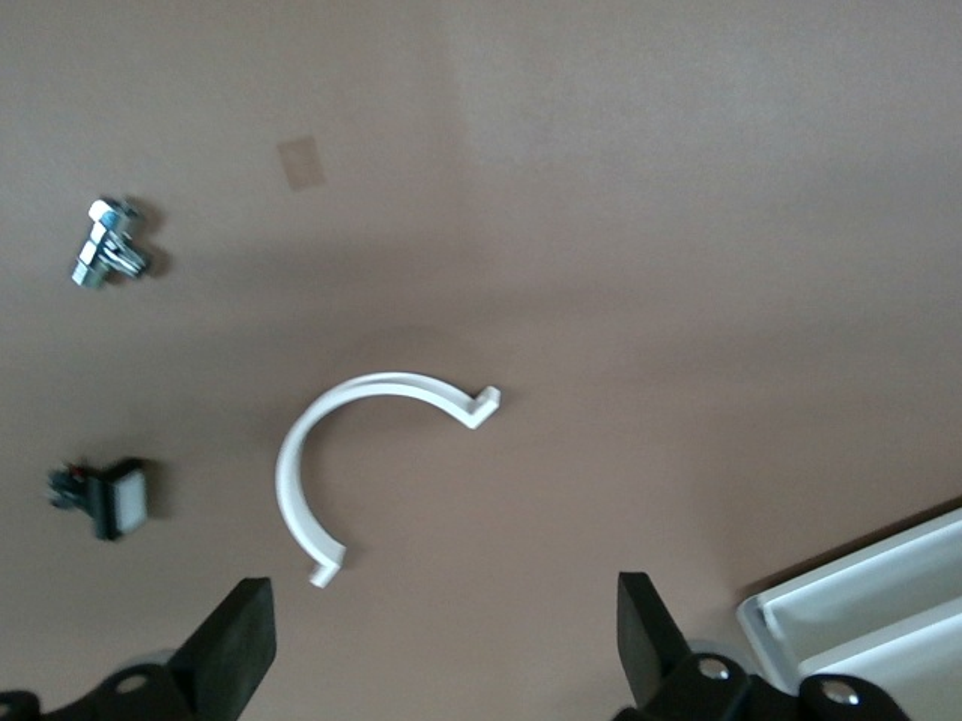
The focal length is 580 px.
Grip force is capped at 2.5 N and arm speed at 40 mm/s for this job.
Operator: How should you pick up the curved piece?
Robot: I should grip it gently across its narrow band so it doesn't bend or snap.
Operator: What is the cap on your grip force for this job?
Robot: 2.5 N
Operator: Fingertip proximity: the thin white plastic strip at (313,418) or the small black switch at (110,497)?
Robot: the thin white plastic strip
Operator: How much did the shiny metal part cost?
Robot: I can't tell its price from the photo.
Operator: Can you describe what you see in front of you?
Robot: I see a brown surface holding a curved white piece, a shiny metal fitting, a small black part with a pale face and, in the corner, part of a white tray, with my black gripper fingers at the bottom edge.
